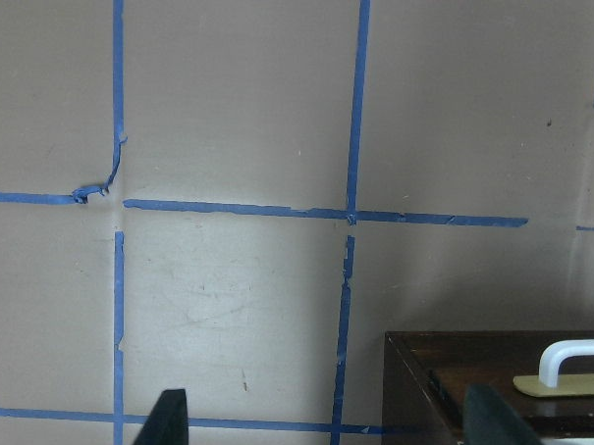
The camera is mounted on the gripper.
distance camera the handle
A rough figure will do.
about 33 centimeters
What lateral correction lines the TCP up with the handle? A rough figure will do.
19 centimeters to the right
